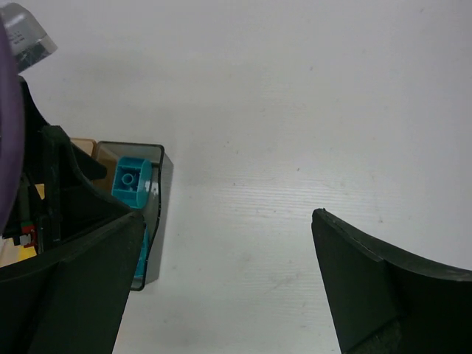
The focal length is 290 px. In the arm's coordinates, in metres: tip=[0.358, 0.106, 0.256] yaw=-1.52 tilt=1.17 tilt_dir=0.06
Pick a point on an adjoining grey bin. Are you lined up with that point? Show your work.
Adjoining grey bin: at (108, 151)
Going straight down, the gripper lands at: (239, 247)
Error right in the picture ≈ -0.155 m
Error up in the picture ≈ 0.111 m
Picture right, in the arm's axes = (cos(yaw), sin(yaw)) = (cos(-1.52), sin(-1.52)) = (0.051, -0.999)
Picture up, in the arm's axes = (-sin(yaw), cos(yaw)) = (0.999, 0.051)
Move = error right × picture right + error up × picture up = -0.155 × (0.051, -0.999) + 0.111 × (0.999, 0.051) = (0.103, 0.161) m
New position = tip + move = (0.358, 0.106) + (0.103, 0.161) = (0.461, 0.267) m
Distance to move = √(0.103² + 0.161²) = 0.191 m
Lined up (within 0.02 m)? 0.191 ≥ 0.02, so no
